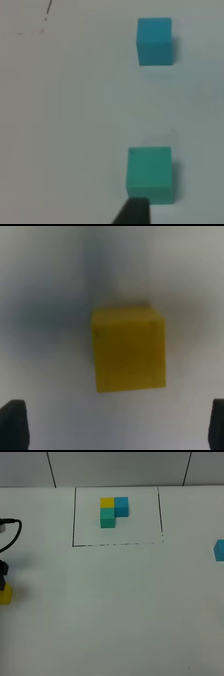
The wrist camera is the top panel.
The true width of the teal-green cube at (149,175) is 41 mm.
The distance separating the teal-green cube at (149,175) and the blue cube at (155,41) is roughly 168 mm.
